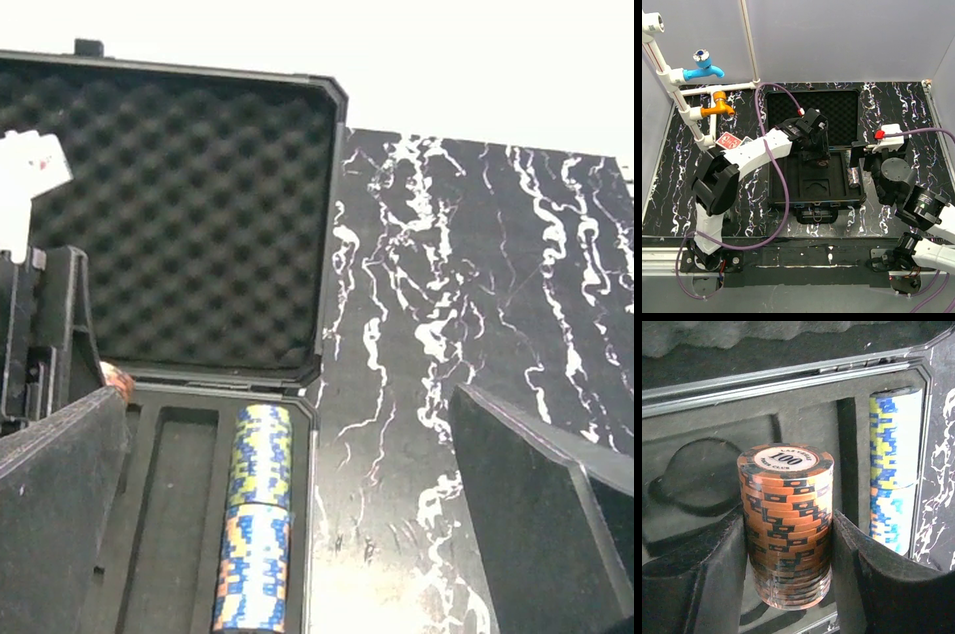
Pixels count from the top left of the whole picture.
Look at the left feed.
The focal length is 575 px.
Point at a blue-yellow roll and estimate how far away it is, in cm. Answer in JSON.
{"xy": [263, 456], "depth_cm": 36.1}
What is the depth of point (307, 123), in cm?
38.0
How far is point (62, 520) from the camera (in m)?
0.108
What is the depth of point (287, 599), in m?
0.328
